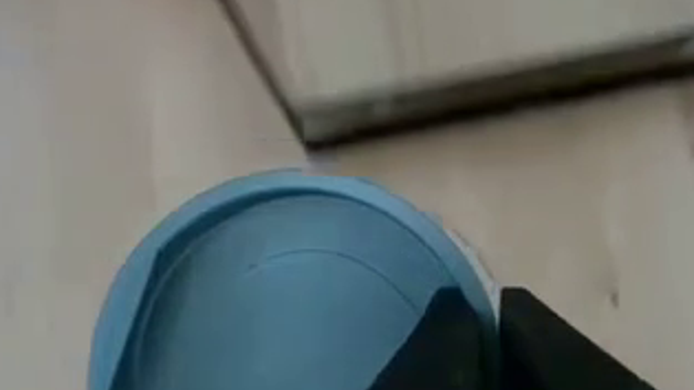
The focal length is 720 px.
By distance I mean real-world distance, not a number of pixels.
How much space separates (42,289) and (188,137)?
9.0cm

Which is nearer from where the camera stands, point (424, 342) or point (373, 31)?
point (424, 342)

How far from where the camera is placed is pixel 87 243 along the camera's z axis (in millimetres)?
322

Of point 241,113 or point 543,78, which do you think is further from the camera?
point 241,113

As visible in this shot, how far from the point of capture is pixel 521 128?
31.2 cm

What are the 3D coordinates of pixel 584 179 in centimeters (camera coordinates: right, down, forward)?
(10.4, -0.7, 30.2)

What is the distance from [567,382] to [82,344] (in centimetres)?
27.5

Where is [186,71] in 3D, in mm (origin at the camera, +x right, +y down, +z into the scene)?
(-75, -58, 343)

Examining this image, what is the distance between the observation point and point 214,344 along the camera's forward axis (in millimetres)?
124

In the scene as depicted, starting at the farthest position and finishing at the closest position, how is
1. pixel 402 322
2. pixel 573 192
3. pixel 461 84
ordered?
pixel 573 192 → pixel 461 84 → pixel 402 322

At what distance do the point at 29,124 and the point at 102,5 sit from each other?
68 mm

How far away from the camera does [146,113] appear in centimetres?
33.9

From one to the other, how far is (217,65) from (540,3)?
15.2 cm

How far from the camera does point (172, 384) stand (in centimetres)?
12.4

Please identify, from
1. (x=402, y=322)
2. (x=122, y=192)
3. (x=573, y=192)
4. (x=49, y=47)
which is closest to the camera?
(x=402, y=322)

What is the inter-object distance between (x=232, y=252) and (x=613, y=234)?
0.215m

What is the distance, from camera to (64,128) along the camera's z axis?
0.341 meters

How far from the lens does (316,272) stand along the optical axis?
0.123 meters

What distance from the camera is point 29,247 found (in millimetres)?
325

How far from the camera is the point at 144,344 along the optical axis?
12.4cm

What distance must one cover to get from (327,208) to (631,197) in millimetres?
216

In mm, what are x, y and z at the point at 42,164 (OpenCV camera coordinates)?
(-137, -14, 337)

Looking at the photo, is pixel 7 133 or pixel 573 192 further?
pixel 7 133
